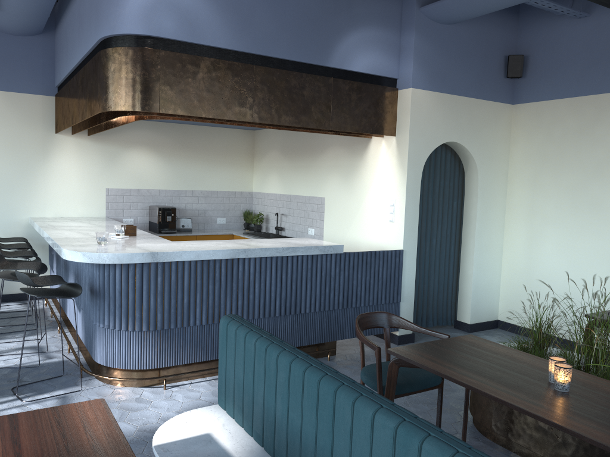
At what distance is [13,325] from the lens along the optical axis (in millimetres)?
5783

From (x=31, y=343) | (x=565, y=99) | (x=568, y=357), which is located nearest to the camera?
(x=568, y=357)

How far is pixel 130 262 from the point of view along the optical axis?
4.02 metres

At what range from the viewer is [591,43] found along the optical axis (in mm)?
5403

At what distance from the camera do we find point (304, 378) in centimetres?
212

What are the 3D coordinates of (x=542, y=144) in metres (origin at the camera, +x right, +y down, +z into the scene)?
(2.65, -0.93, 5.90)

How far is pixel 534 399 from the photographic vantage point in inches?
92.8

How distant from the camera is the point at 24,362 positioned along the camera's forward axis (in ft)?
15.4

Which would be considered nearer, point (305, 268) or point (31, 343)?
point (305, 268)

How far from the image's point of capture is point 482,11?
16.6 ft

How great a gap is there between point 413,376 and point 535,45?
14.5 ft

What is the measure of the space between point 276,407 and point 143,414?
5.99ft

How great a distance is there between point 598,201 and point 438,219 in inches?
64.9

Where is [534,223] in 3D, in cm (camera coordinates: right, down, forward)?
(260, -6, 600)

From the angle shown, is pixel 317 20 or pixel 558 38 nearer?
pixel 317 20

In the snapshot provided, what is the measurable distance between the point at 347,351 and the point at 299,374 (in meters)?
3.28

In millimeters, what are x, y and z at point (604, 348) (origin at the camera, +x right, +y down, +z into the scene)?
(1882, 753, 3314)

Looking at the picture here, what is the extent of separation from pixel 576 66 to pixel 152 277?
15.6 feet

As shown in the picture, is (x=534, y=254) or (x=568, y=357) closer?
(x=568, y=357)

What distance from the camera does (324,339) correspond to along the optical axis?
5.09 m

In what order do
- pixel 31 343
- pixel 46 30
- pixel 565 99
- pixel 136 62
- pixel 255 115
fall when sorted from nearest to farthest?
pixel 136 62 < pixel 255 115 < pixel 31 343 < pixel 565 99 < pixel 46 30

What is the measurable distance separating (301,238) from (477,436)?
2.57 meters

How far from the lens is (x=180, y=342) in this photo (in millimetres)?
4327
